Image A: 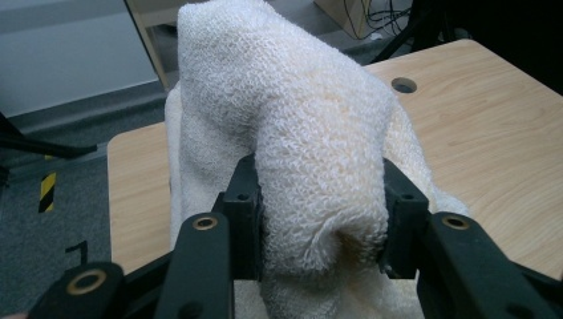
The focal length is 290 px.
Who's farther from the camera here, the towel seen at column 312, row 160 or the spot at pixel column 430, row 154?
the spot at pixel column 430, row 154

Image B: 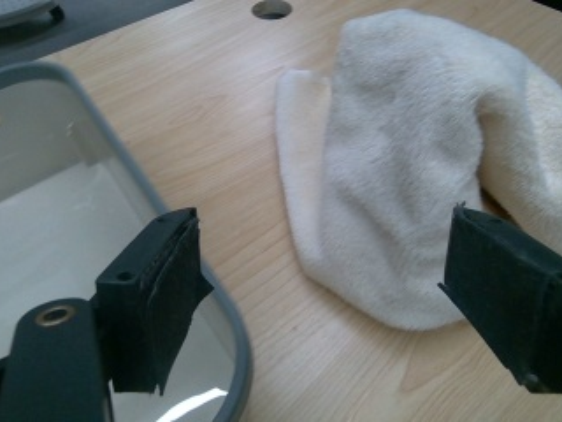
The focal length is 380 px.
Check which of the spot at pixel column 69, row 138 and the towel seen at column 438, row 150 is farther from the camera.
the spot at pixel column 69, row 138

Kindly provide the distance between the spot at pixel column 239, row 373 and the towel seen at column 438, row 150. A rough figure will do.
13 cm

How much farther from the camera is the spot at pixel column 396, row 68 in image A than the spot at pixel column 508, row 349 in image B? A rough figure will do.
52 cm

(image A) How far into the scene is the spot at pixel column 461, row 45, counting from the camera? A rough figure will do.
64 cm

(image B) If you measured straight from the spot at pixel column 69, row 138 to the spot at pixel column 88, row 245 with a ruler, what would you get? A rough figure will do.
9 cm

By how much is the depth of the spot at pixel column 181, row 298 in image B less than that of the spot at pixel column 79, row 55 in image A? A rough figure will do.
112 cm

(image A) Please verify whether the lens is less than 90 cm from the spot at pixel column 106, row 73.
no

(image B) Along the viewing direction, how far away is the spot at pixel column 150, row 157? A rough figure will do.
32 cm

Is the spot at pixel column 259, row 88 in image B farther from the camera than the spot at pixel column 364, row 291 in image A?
yes

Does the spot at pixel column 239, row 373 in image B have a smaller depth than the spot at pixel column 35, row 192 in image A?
yes

